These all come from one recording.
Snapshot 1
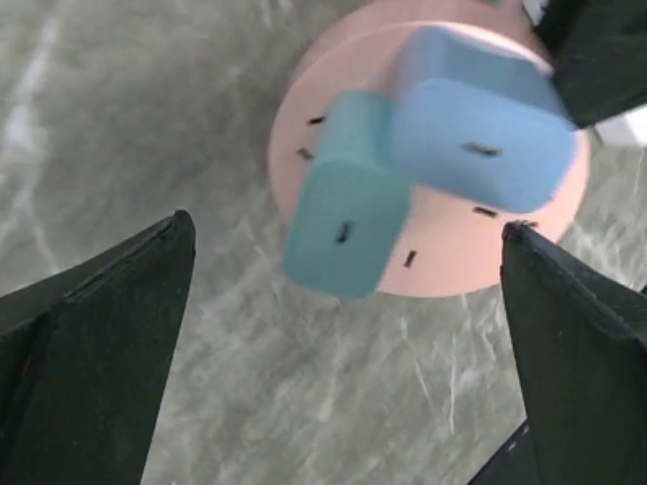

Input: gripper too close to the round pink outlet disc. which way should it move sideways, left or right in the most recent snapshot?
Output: Left.
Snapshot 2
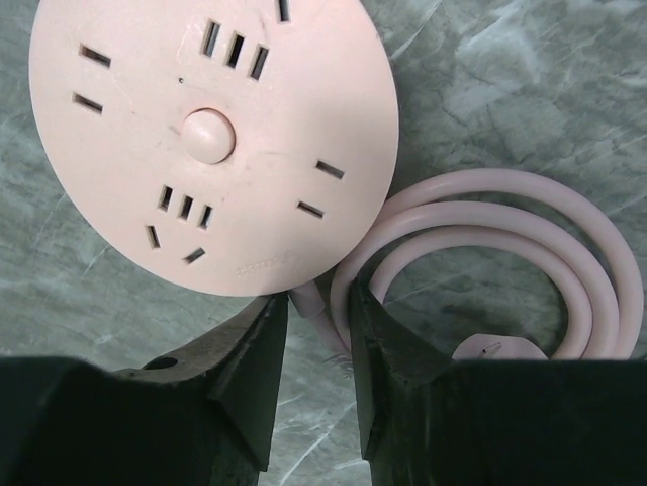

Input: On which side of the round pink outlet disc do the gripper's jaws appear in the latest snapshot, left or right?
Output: Right.
